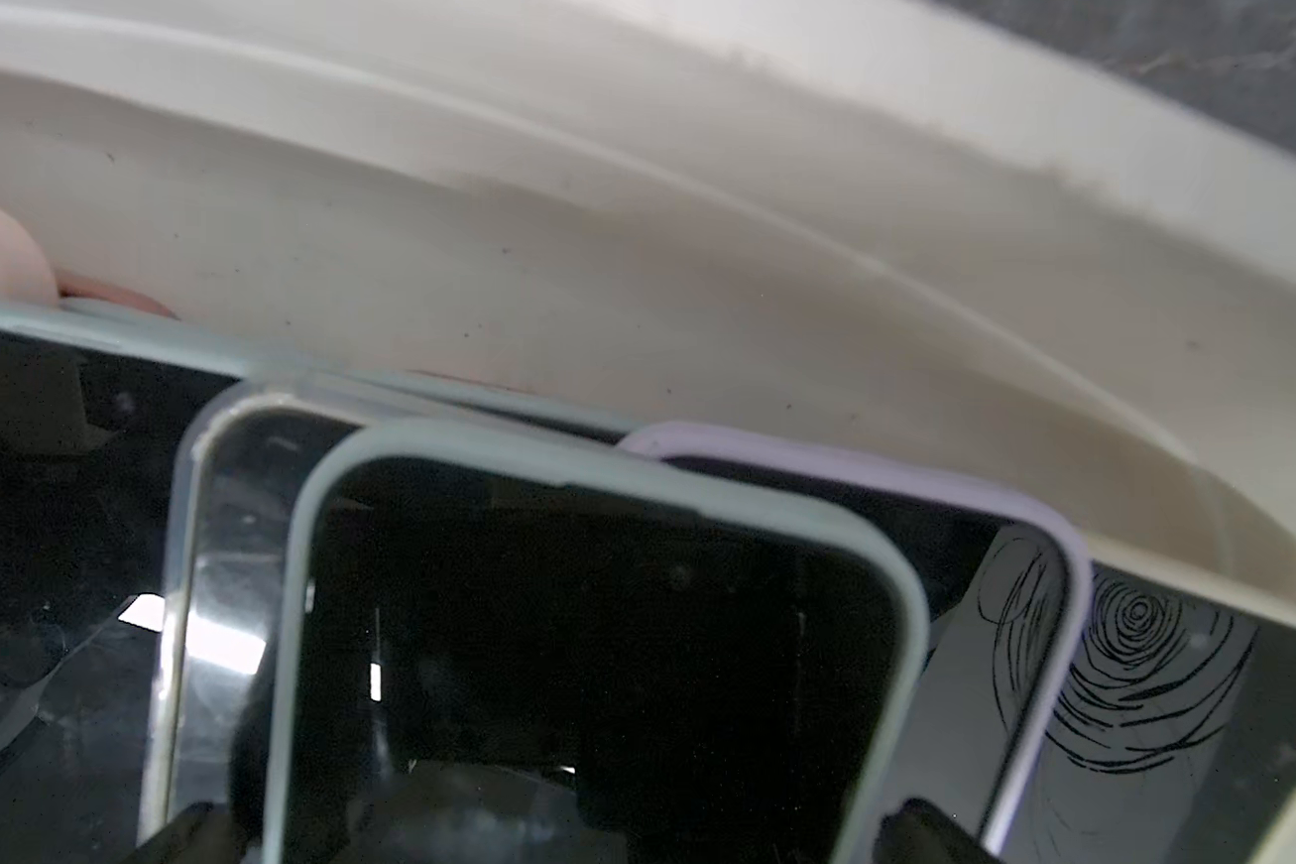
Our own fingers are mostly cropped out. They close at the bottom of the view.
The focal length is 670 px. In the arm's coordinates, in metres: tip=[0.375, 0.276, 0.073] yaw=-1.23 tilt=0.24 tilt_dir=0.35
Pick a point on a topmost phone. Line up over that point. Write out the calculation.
Topmost phone: at (585, 738)
Going straight down, the gripper lands at: (565, 835)
Gap right in the image ≈ 0.003 m
Gap up in the image ≈ 0.015 m
Image right, in the arm's axes = (cos(yaw), sin(yaw)) = (cos(-1.23), sin(-1.23)) = (0.334, -0.942)
Image up, in the arm's axes = (-sin(yaw), cos(yaw)) = (0.942, 0.334)
Move = gap right · image right + gap up · image up = 0.003 · (0.334, -0.942) + 0.015 · (0.942, 0.334) = (0.015, 0.002) m
Target = tip + move = (0.375, 0.276) + (0.015, 0.002) = (0.390, 0.278) m
Distance to move = √(0.015² + 0.002²) = 0.015 m
Already lined up (within 0.02 m)? 0.015 < 0.02, so yes
